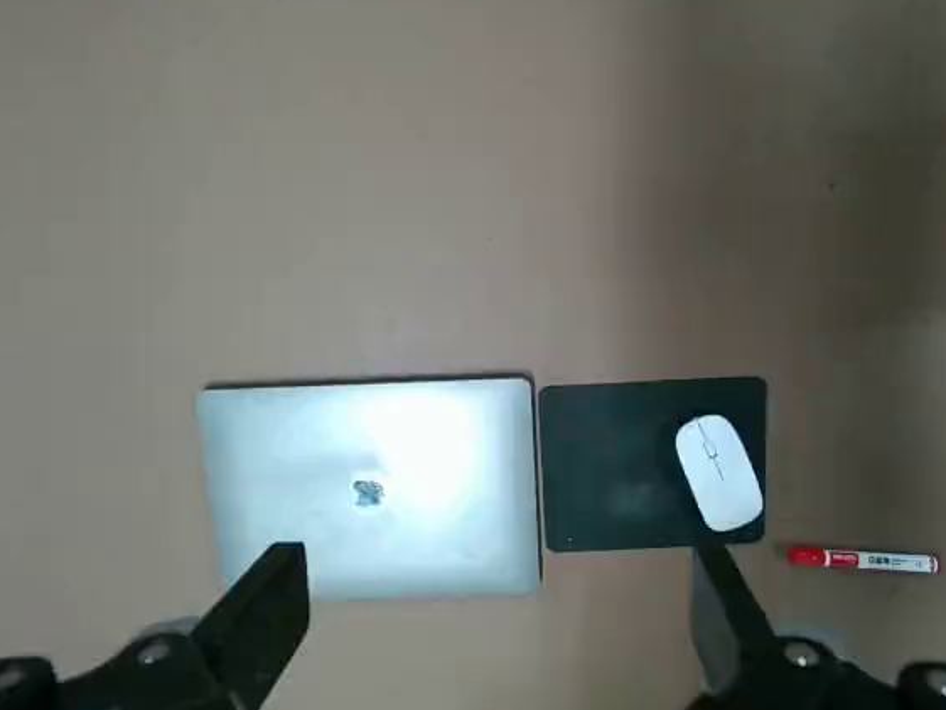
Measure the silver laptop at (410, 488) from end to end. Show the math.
True size ≈ 30.4 cm
Opposite edges: (209, 496), (534, 484)
Apparent size = √((534 − 209)² + (496 − 484)²) = 325 px
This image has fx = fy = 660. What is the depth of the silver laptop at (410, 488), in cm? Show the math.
Depth = focal length × true size ÷ apparent size = 660 × 30.4 ÷ 325 = 61.7 cm
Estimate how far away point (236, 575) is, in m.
0.622
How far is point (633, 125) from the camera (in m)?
0.558
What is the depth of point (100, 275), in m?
0.579
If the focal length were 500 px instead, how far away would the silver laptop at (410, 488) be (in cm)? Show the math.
Depth = focal length × true size ÷ apparent size = 500 × 30.4 ÷ 325 = 46.8 cm
